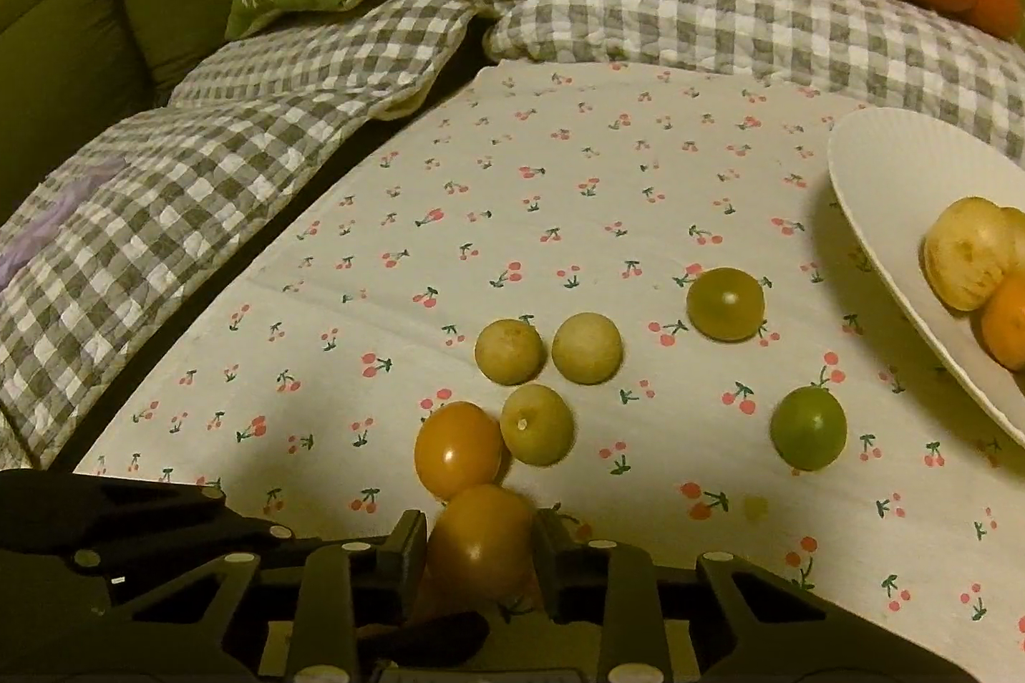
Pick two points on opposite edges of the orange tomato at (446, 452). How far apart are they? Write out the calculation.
Actual span ≈ 3.1 cm
Opposite edges: (415, 466), (500, 429)
Span in the image = √((500 − 415)² + (466 − 429)²) = 93 px
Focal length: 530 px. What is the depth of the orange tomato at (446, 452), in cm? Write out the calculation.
Depth = focal length × actual span ÷ span in the image = 530 × 3.1 ÷ 93 = 17.7 cm
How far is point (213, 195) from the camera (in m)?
0.305
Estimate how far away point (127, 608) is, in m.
0.064
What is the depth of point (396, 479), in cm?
20.0
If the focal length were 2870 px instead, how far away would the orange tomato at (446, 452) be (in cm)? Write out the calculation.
Depth = focal length × actual span ÷ span in the image = 2870 × 3.1 ÷ 93 = 95.7 cm
